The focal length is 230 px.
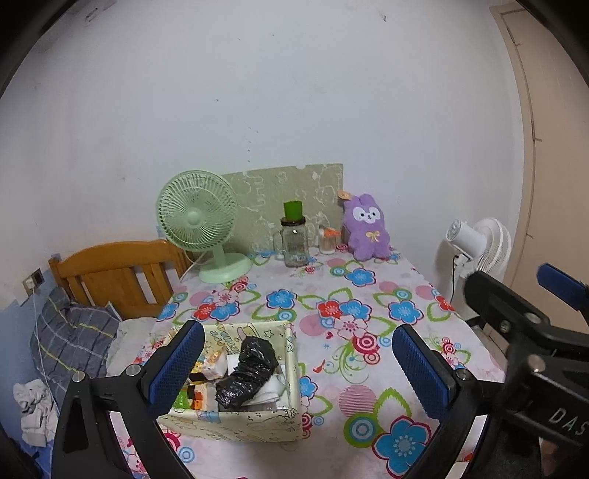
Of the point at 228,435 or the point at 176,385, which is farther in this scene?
the point at 228,435

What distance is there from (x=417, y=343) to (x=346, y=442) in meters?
0.246

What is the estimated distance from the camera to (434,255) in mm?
869

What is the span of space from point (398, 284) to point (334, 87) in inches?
24.89

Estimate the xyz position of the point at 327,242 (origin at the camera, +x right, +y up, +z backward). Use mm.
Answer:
(99, 48, -718)

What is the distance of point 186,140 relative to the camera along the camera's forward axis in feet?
1.987

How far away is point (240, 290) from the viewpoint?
23.05 inches

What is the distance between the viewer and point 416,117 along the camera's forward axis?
2.027 ft

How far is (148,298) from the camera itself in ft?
2.728

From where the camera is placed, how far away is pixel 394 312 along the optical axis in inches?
17.66

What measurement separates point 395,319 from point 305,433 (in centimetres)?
29.0

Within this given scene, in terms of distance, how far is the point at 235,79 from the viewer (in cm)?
53.2

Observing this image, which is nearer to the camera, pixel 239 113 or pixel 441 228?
pixel 239 113

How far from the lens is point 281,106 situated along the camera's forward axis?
1.947 feet

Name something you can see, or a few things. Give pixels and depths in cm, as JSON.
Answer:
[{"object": "fabric box", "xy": [257, 423], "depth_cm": 18.9}, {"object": "crumpled black bag", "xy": [246, 372], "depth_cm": 25.0}]

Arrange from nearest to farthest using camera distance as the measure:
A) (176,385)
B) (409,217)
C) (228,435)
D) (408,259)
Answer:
(176,385) → (228,435) → (409,217) → (408,259)

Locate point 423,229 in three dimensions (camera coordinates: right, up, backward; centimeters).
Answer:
(51.3, 11.5, -81.1)

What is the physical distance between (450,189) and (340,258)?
0.568 meters
